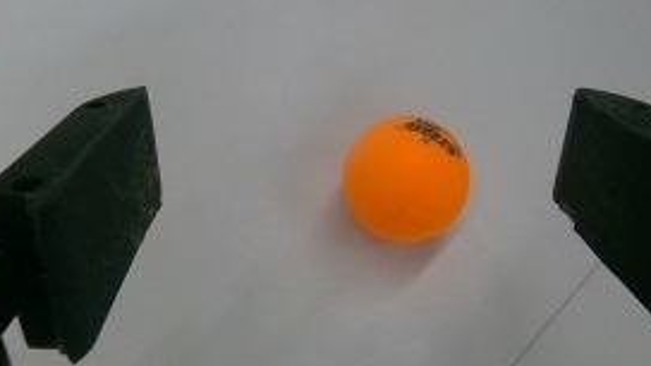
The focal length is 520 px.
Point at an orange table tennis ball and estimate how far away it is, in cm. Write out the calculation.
Position in the image: (408, 168)
Edges: (343, 178), (467, 178)
Size in the image = 467 - 343 = 124 px
Real size: about 3.7 cm
Depth = focal length * real size / size in the image = 520 * 3.7 / 124 = 15.5 cm
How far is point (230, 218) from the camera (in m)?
0.174
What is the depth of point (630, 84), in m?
0.224
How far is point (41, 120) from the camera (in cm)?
18.0
